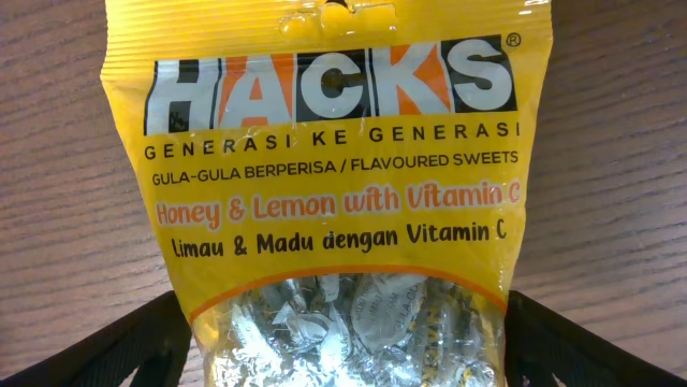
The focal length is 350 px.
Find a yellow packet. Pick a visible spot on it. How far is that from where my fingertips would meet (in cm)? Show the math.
Where the fingertips would meet: pixel (339, 320), depth ≈ 9.5 cm
Yellow packet: pixel (325, 122), depth ≈ 7.9 cm
Forward = object depth − fingertip depth = 7.9 − 9.5 = -1.6 cm
Right of the fingertips ≈ -0.3 cm
Down from the fingertips ≈ -5.1 cm
Total distance = √(forward² + right² + down²) = √((-1.6)² + (-0.3)² + (-5.1)²) = 5.4 cm
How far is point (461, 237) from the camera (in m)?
0.077
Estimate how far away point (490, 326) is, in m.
0.081
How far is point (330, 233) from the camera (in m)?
0.078
